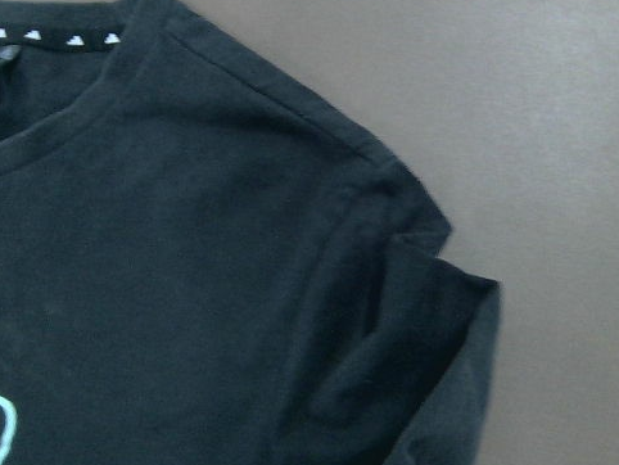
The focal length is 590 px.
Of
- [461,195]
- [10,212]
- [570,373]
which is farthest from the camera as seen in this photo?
[10,212]

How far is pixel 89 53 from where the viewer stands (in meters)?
0.300

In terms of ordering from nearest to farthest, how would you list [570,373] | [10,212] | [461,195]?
[570,373]
[461,195]
[10,212]

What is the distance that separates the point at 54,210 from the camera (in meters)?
0.283

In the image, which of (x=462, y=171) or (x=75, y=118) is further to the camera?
(x=75, y=118)

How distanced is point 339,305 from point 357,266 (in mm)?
18

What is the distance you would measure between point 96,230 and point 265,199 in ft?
0.264

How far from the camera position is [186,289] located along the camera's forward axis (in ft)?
0.855

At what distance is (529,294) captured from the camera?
24.7cm

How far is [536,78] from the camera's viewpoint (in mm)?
263

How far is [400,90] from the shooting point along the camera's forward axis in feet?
0.892

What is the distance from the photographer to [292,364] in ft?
0.814

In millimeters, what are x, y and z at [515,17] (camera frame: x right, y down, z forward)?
(95, -99, 269)

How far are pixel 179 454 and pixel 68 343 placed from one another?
0.070 metres

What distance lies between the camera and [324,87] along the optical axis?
278 mm

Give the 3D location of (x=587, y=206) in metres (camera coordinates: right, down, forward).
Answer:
(0.118, -0.011, 0.250)

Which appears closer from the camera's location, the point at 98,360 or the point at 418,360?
the point at 418,360

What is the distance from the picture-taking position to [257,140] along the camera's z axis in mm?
274

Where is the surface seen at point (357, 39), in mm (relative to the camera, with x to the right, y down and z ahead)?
(23, -92, 280)

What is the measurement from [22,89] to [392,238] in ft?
0.644

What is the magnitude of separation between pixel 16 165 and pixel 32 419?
11.8 centimetres

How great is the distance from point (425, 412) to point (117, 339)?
136 mm
